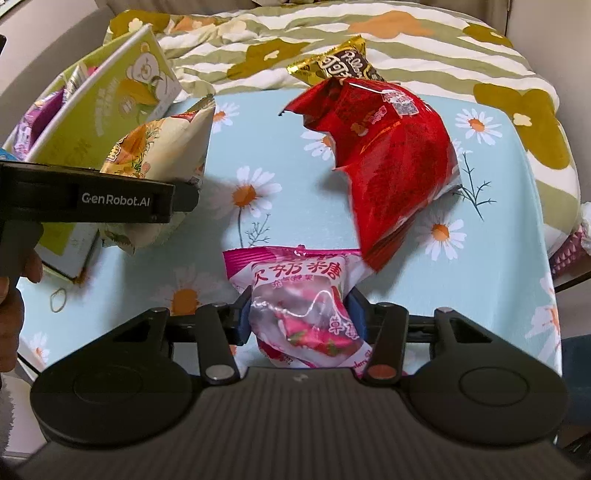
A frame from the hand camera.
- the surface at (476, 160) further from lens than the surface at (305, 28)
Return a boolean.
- false
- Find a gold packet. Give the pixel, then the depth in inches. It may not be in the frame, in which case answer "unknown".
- (336, 62), 7.9 in
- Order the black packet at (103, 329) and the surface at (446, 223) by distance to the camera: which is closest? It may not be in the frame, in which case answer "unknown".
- unknown
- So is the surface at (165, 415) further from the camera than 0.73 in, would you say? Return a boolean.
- true
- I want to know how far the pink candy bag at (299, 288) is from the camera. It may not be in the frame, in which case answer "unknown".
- 4.4 in
